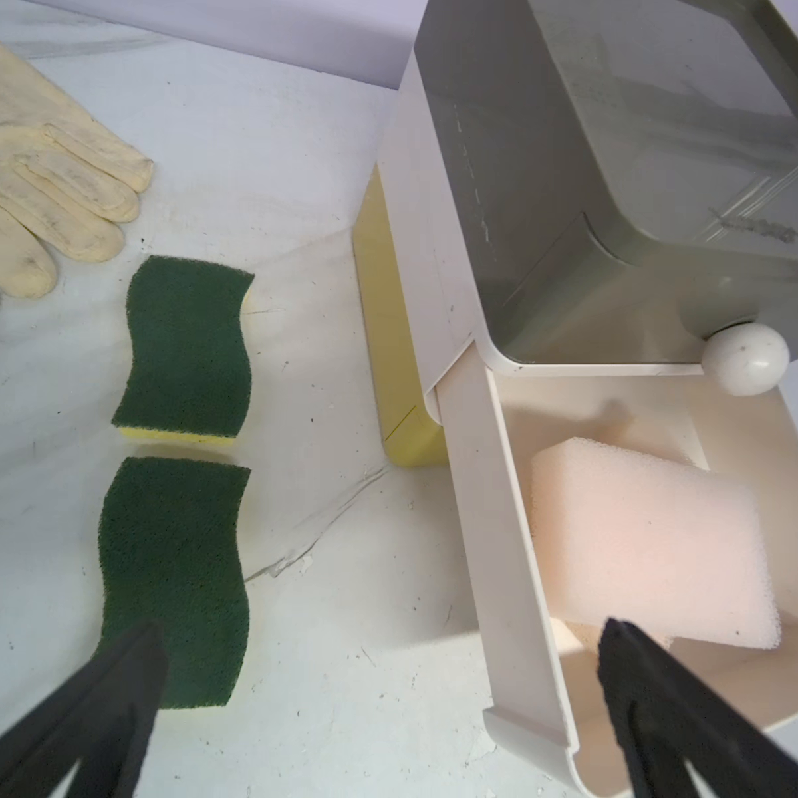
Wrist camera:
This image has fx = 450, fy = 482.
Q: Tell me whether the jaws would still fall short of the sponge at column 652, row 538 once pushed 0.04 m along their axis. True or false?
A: True
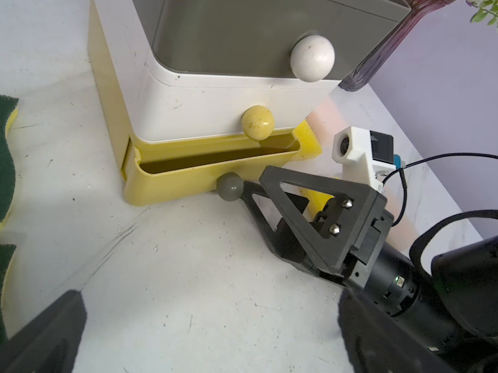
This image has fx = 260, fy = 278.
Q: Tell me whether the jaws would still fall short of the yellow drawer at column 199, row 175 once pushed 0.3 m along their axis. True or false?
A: False
